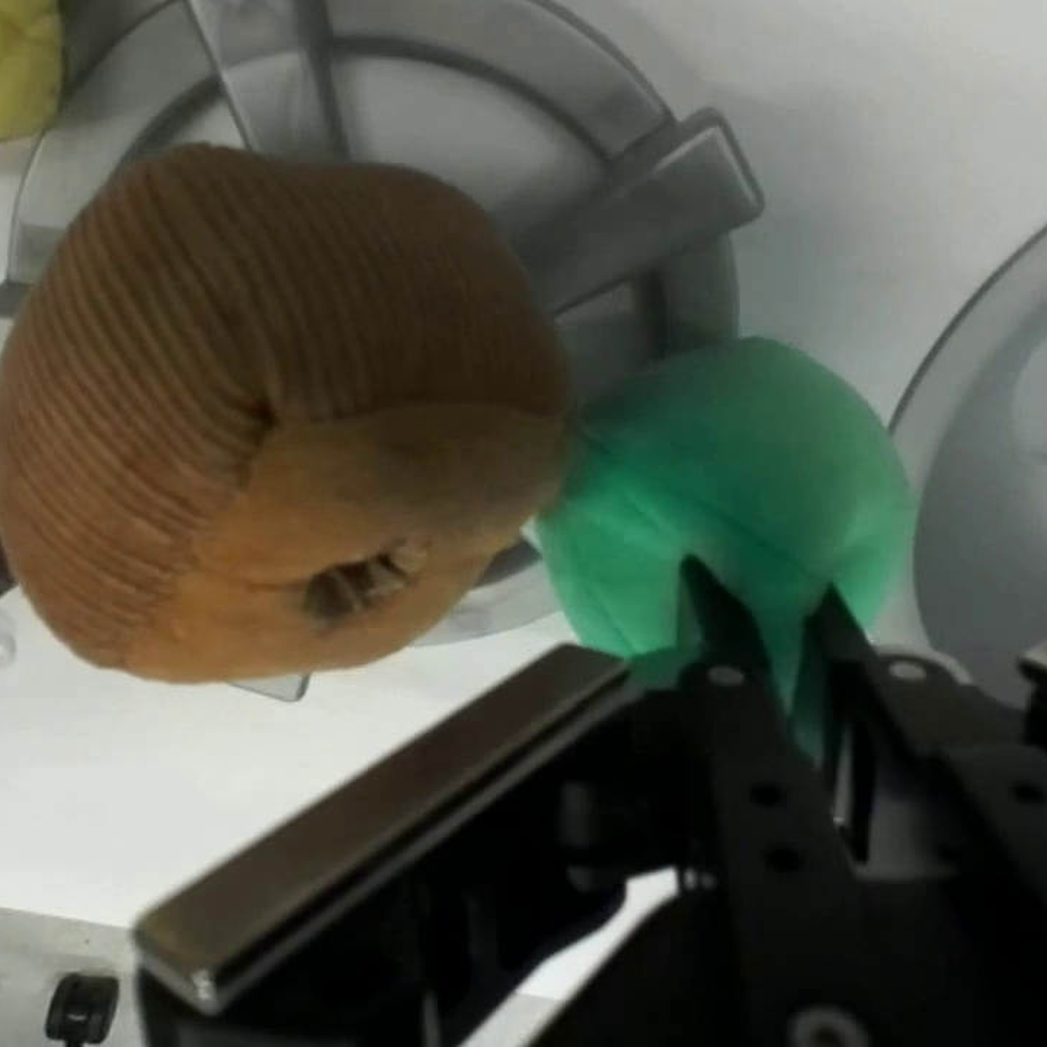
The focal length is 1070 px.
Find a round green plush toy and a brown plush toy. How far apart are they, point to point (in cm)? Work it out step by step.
Round green plush toy: pixel (735, 470), depth ≈ 15.5 cm
Brown plush toy: pixel (282, 390), depth ≈ 11.9 cm
Difference in the image plane ≈ 5.6 cm
Depth difference = 15.5 − 11.9 = 3.6 cm
Straight-line distance = √(difference in the image plane² + depth difference²) = √(5.6² + 3.6²) = 6.7 cm
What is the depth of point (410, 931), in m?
0.091
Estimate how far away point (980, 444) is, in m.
0.231
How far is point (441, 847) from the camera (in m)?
0.097
